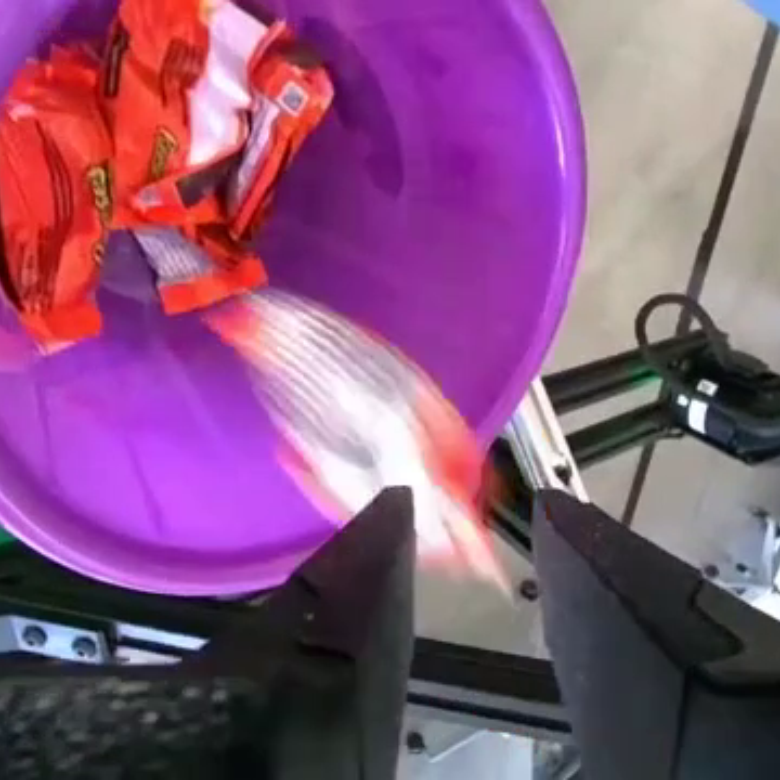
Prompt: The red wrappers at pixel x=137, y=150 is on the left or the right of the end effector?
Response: left

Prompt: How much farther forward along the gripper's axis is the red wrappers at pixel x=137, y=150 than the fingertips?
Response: 111 millimetres

